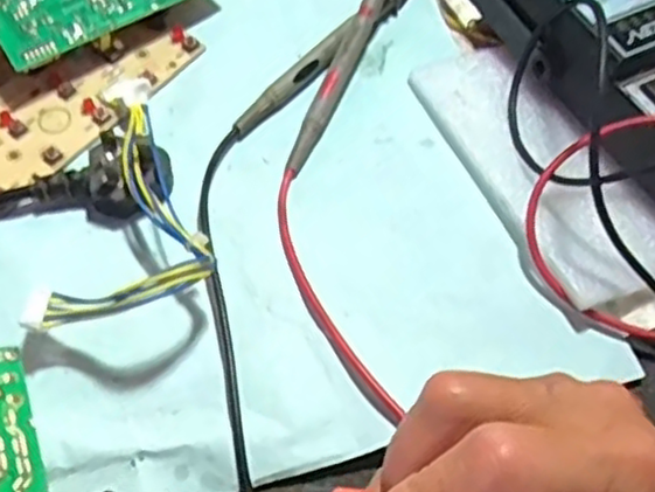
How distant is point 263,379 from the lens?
29.8 cm

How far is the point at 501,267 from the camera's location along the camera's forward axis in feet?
1.090

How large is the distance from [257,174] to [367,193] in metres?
0.048

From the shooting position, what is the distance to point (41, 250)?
1.062ft

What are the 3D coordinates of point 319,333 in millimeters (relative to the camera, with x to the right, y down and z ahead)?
(-3, 33, 308)

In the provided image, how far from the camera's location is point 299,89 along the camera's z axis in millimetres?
367

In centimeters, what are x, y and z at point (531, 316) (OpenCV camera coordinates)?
(8.0, 2.7, 32.2)

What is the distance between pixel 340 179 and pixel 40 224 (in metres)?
0.129

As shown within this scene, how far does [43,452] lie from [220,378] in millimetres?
68

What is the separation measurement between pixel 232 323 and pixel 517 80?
168 mm

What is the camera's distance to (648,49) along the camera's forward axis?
33.3 centimetres

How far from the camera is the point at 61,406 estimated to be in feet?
0.952

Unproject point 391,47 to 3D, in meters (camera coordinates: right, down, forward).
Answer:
(0.030, -0.094, 0.387)

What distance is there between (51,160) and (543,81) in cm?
21.8

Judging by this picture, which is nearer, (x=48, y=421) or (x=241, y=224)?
(x=48, y=421)

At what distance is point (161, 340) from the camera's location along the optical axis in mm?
308

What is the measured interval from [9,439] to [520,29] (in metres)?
0.272

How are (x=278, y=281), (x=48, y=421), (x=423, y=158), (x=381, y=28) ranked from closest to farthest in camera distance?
1. (x=48, y=421)
2. (x=278, y=281)
3. (x=423, y=158)
4. (x=381, y=28)

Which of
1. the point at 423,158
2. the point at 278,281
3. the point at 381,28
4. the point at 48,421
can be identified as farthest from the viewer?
the point at 381,28

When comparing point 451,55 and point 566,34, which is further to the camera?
point 451,55

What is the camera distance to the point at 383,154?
357 millimetres

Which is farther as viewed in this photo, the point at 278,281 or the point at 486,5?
the point at 486,5

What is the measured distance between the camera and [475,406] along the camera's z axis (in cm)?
22.1
